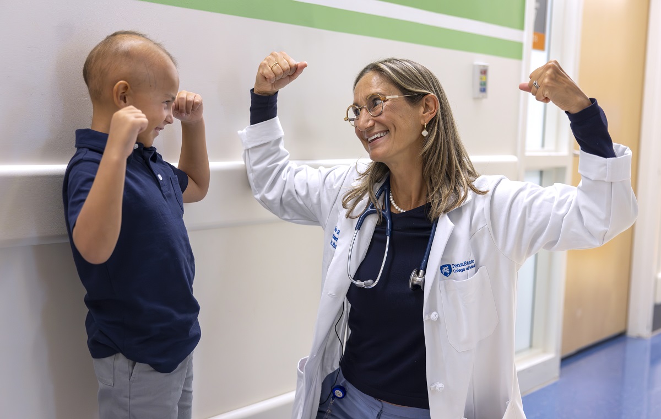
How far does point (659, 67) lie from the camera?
3.35 metres

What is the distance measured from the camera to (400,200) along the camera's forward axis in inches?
62.6

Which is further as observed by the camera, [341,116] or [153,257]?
[341,116]

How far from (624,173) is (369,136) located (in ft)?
2.14

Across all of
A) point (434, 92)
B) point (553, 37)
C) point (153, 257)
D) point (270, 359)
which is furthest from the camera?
point (553, 37)

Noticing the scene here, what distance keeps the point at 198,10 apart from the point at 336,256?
83 centimetres

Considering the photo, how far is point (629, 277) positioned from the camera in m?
3.60

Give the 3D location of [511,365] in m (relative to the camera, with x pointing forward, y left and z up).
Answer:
(1.48, -0.50, -0.43)

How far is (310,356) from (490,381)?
51 centimetres

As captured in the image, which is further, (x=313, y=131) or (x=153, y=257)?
(x=313, y=131)

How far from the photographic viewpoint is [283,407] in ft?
6.24

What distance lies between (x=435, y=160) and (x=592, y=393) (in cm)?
191

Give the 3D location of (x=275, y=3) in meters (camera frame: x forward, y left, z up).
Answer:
(1.73, 0.18, 0.67)

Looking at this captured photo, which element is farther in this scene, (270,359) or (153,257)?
(270,359)

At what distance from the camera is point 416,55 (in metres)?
2.16

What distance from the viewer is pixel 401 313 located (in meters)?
1.45

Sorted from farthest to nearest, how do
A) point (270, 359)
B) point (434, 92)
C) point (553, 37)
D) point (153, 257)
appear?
1. point (553, 37)
2. point (270, 359)
3. point (434, 92)
4. point (153, 257)

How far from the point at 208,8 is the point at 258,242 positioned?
0.76 m

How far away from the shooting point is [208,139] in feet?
5.45

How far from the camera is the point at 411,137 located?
1.52 meters

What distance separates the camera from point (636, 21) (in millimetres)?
3299

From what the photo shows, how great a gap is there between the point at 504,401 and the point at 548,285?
65.0 inches

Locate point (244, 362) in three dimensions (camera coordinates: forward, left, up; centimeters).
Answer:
(182, 29, -52)
